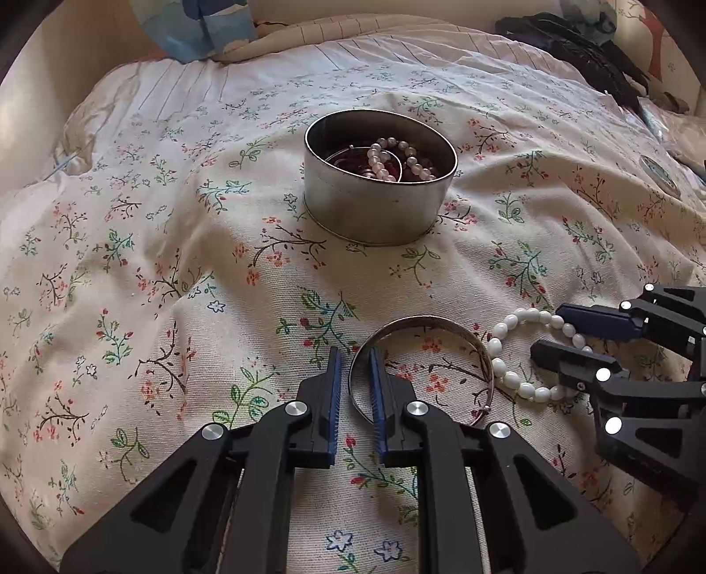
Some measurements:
Give the depth of pixel (x=429, y=424) relative to the camera. Tell me briefly.
Estimated at 6.8 cm.

Estimate how far from the lens pixel (x=373, y=439) is. Tell me briefly.
It's about 10.4 cm away.

Estimate how far from the lens pixel (x=399, y=401) is. Tell me briefly.
Depth: 8.4 cm.

Depth estimate for pixel (x=304, y=407), please. Tell me briefly.
The camera is 7.8 cm from pixel (x=304, y=407).

distance from camera to pixel (x=470, y=298)? Tell me briefly.
It's 13.6 cm away.

Pixel (x=334, y=367) or pixel (x=226, y=212): which one is farther away from the camera? Tell me briefly.
Pixel (x=226, y=212), by depth.

Please give distance of pixel (x=373, y=439) from pixel (x=399, y=401). Tell me briefly.
I'd say 3.4 cm.

